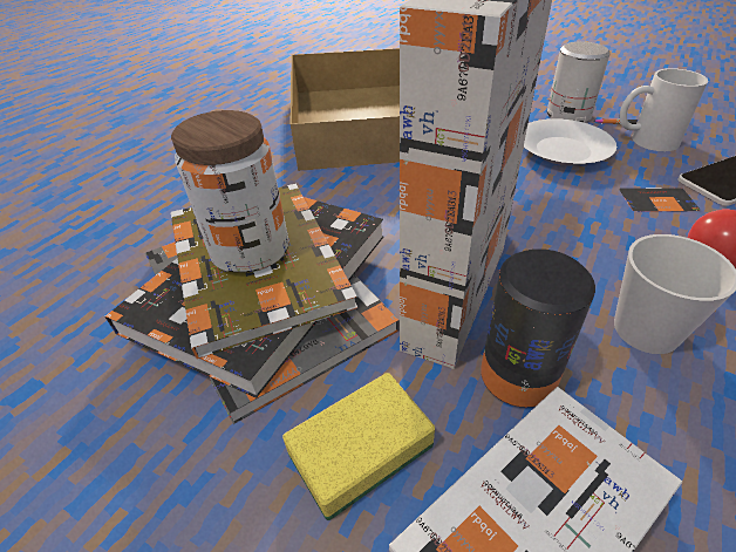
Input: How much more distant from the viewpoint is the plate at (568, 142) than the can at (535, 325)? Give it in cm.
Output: 39.5 cm.
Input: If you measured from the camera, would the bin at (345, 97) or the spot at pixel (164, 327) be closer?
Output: The spot at pixel (164, 327).
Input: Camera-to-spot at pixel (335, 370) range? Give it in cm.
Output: 42.0 cm.
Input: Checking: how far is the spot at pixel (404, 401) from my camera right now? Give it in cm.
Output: 35.9 cm.
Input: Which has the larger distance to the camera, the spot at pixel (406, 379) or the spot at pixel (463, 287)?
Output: The spot at pixel (406, 379).
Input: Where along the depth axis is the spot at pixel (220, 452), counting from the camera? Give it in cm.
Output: 36.9 cm.
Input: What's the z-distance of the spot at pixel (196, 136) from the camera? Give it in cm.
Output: 36.4 cm.
